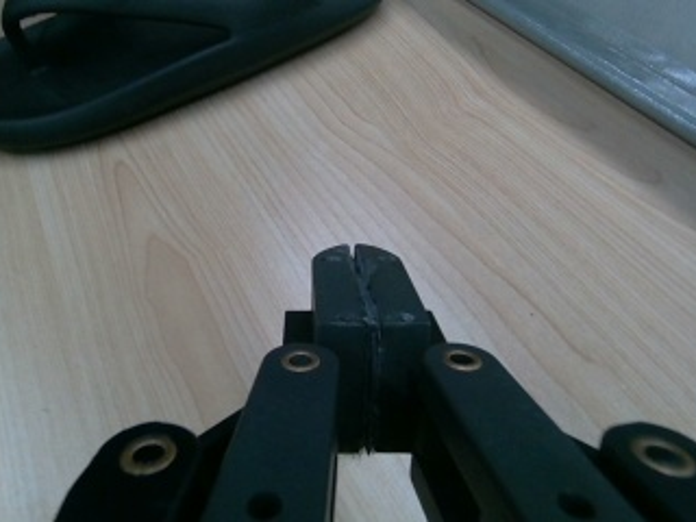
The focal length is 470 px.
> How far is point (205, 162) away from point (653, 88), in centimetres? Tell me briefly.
Approximately 24.2 cm.
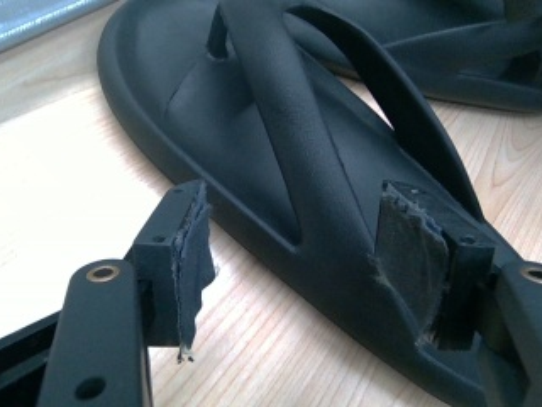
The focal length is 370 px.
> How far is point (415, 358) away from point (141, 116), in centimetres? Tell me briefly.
Approximately 15.9 cm.
